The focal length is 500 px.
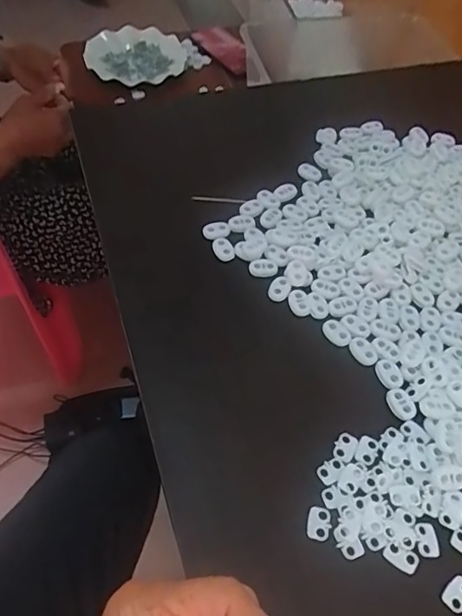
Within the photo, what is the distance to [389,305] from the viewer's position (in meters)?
0.39

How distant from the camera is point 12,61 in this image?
812mm

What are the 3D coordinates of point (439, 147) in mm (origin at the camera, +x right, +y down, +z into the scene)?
(198, -152, 506)

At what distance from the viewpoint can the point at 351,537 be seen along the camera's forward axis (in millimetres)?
285

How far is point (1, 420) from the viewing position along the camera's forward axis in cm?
105.3

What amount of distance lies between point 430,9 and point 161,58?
47.3 centimetres

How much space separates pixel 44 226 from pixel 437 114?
637 mm

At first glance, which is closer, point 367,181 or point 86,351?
point 367,181

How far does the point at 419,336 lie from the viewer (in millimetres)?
374

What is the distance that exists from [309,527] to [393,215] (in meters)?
0.27

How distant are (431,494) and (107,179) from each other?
490mm

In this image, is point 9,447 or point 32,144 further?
point 9,447

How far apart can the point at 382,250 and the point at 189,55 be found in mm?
791

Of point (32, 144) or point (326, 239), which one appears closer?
point (326, 239)

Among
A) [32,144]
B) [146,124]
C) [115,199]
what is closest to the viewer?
[146,124]

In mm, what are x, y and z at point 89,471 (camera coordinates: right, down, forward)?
(-148, 171, 503)

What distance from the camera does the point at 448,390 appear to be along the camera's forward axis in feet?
1.12

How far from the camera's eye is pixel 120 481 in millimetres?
500

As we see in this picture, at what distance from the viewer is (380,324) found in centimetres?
37.7

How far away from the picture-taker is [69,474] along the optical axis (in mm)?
501

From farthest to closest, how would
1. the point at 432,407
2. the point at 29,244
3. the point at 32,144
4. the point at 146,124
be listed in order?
the point at 29,244 → the point at 32,144 → the point at 146,124 → the point at 432,407

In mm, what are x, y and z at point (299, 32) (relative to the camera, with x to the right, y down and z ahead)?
(111, -454, 871)

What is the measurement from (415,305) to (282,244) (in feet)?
0.37
